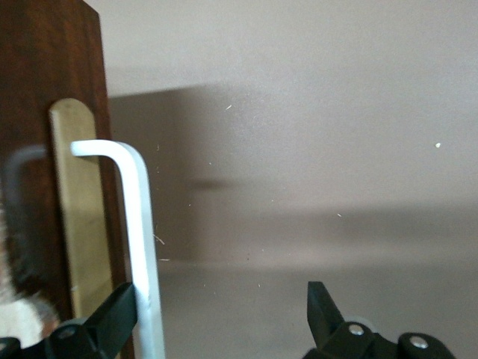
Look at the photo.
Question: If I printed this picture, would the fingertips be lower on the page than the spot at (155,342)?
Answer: no

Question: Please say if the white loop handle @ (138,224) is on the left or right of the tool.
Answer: left

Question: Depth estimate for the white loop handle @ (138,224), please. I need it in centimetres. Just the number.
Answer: 14.1

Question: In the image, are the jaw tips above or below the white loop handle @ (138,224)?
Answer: below

